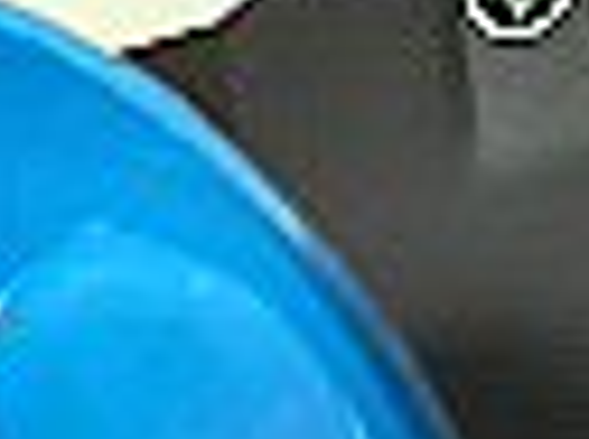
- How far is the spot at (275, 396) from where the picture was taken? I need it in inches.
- Roughly 6.4 in.
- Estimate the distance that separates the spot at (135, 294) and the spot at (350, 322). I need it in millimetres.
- Roughly 78 mm.
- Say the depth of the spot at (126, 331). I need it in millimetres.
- Roughly 175 mm.
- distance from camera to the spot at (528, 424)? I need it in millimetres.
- Roughly 401 mm.
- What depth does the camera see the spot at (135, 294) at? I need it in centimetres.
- Roughly 17.4 cm.
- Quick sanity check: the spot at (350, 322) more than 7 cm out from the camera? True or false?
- True.
